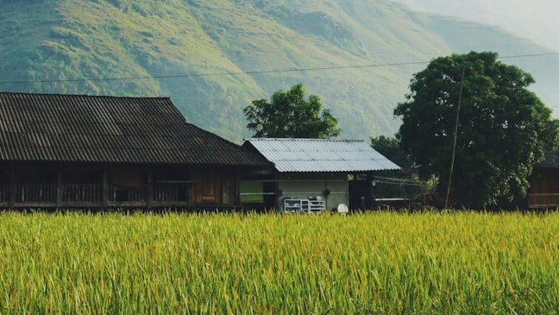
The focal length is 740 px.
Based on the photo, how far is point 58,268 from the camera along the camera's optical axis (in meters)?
6.70

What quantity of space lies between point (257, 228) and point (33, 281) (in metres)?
7.45

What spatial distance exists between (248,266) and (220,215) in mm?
10319

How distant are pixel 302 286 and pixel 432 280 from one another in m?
1.11

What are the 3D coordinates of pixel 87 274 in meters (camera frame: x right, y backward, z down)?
(-1.68, -6.47, 1.02)

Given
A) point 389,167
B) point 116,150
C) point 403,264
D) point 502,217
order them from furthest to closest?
1. point 389,167
2. point 116,150
3. point 502,217
4. point 403,264

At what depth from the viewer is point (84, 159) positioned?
24800 mm

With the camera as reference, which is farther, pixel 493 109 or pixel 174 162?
pixel 493 109

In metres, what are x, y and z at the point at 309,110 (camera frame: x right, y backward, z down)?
(1.53, -41.19, -2.61)

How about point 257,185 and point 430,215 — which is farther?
point 257,185

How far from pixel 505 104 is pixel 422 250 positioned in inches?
1014

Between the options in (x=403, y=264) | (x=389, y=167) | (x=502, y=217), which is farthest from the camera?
(x=389, y=167)

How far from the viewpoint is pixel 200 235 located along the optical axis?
432 inches

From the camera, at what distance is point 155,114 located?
99.2 feet

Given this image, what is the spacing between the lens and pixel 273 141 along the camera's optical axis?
34.4m

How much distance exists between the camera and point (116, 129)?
2801 centimetres

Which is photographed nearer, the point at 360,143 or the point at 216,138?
the point at 216,138

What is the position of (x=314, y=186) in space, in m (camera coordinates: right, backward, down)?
(1.37, -32.27, 1.20)

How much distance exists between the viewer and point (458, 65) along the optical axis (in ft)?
111

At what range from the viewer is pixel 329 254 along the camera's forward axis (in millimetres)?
8244

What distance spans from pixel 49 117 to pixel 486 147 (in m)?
18.3

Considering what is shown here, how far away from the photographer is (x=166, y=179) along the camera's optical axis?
28258 millimetres

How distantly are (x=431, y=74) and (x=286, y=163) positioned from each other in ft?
26.4
